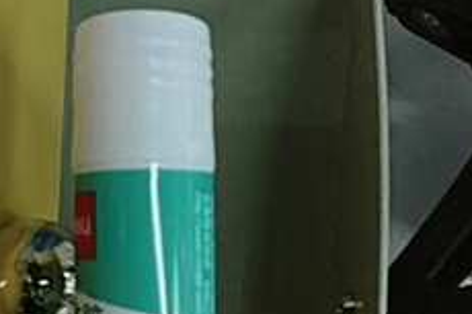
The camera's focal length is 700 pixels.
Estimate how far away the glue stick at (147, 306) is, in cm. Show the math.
Real size ≈ 1.7 cm
Opposite edges: (81, 306), (214, 306)
Size in pixels = 214 - 81 = 133 px
Depth = focal length · real size / size in pixels = 700 · 1.7 / 133 = 8.9 cm
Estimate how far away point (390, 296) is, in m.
0.17
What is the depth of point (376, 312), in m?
0.14
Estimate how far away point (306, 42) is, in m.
0.19
